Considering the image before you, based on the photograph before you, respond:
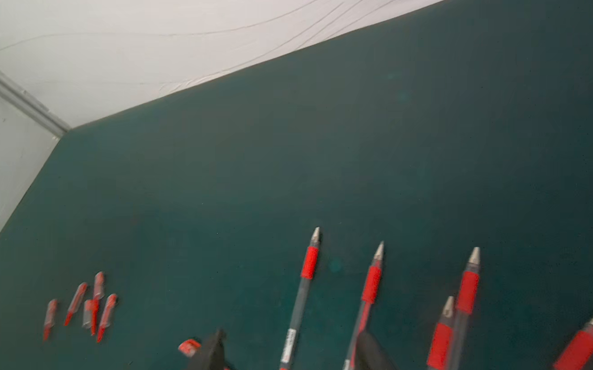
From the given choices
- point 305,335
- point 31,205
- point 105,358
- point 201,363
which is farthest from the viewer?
point 31,205

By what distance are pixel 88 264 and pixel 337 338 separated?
1.299ft

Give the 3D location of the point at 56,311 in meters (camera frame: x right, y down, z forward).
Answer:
(-0.346, 0.170, 0.419)

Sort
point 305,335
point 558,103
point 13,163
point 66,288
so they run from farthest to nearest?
point 13,163
point 66,288
point 558,103
point 305,335

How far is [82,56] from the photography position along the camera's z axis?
0.591m

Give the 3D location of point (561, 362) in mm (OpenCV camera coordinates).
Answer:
(176, 111, 211)

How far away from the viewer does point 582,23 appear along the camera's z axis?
34.9 centimetres

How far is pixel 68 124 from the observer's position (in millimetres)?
747

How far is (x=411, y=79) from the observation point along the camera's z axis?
402mm

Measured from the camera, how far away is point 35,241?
0.540 meters

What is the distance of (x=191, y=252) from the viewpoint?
1.256 ft

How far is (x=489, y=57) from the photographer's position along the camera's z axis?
37.3cm

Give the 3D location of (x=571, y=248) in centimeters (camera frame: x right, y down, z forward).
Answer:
(21.0, 4.5, 24.3)

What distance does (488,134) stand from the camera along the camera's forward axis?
320 mm

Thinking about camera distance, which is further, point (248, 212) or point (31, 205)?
point (31, 205)

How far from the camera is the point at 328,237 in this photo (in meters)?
0.324

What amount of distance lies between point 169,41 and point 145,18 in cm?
5.2

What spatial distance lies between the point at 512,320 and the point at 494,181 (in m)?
0.116

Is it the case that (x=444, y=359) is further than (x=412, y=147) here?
No

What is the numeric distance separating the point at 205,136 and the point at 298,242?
0.272m

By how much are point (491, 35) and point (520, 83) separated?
90mm

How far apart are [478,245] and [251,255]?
0.733ft
